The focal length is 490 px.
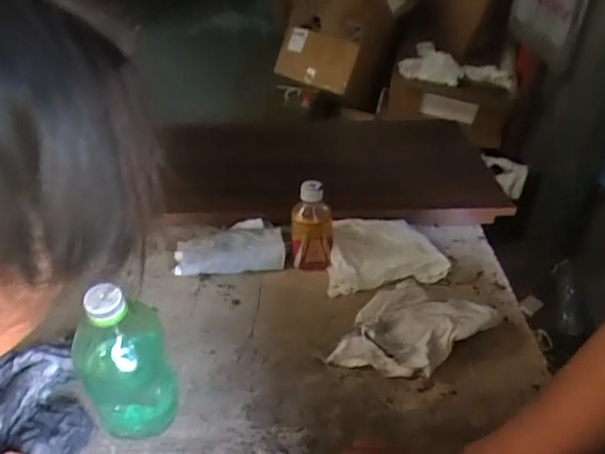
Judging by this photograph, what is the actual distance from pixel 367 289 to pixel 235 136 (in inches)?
20.50

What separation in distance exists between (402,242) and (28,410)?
0.55 metres

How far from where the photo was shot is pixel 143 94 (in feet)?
0.75

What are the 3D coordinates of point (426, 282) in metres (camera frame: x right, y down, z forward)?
(0.188, 0.084, 0.735)

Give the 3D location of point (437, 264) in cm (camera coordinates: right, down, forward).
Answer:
(20.9, 5.9, 75.5)

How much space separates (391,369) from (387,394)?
3.1 centimetres

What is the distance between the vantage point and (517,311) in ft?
2.27

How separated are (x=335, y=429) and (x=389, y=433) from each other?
5.8 centimetres

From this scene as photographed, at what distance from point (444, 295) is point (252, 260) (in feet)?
0.94

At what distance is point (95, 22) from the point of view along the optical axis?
19.7 cm

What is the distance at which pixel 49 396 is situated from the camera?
54.8cm

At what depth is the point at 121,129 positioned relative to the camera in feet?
0.74

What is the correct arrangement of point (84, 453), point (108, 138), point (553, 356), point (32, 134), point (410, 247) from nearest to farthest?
point (32, 134) → point (108, 138) → point (84, 453) → point (410, 247) → point (553, 356)

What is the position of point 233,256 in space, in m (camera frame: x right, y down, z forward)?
(-0.103, 0.044, 0.733)

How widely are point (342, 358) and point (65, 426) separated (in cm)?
31.3

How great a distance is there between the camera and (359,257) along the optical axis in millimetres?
728

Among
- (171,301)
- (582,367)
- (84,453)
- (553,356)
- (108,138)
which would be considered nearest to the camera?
(108,138)

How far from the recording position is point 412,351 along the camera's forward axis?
0.59 metres

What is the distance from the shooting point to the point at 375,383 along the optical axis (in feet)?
1.88

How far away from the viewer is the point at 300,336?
2.106 ft

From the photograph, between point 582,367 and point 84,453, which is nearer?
point 582,367

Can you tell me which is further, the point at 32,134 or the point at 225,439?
the point at 225,439

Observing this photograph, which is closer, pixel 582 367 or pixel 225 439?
pixel 582 367
